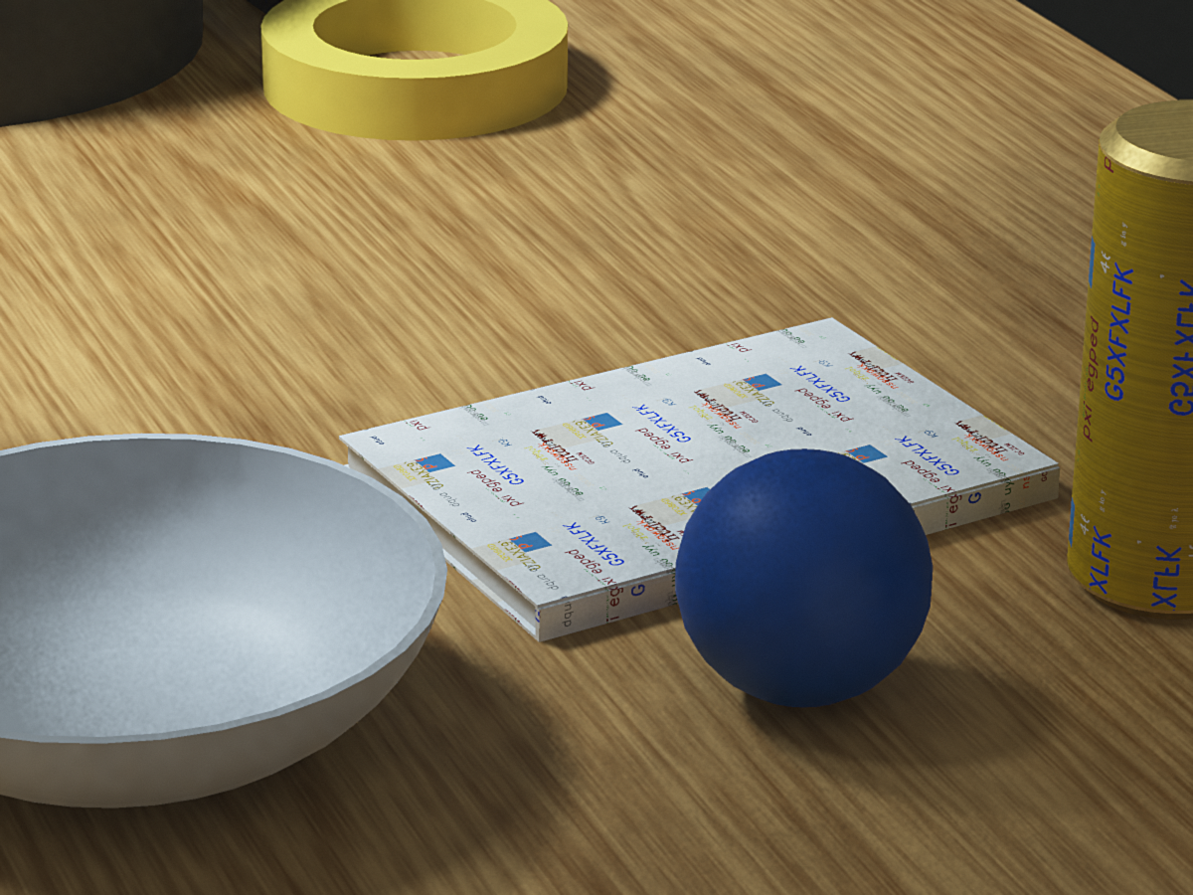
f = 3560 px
1. Tell me the distance between the camera and the ball at pixel <803, 578>.
889 mm
2. i need the depth for the bowl at pixel <195, 613>
957 mm
3. Pixel <1136, 157> closer than 530 mm to the lens? True or false?
false
4. Compute the depth of the book at pixel <649, 445> in camera coordinates.
1043 mm
5. I'd like the distance from the camera to pixel <164, 744>.
829 mm
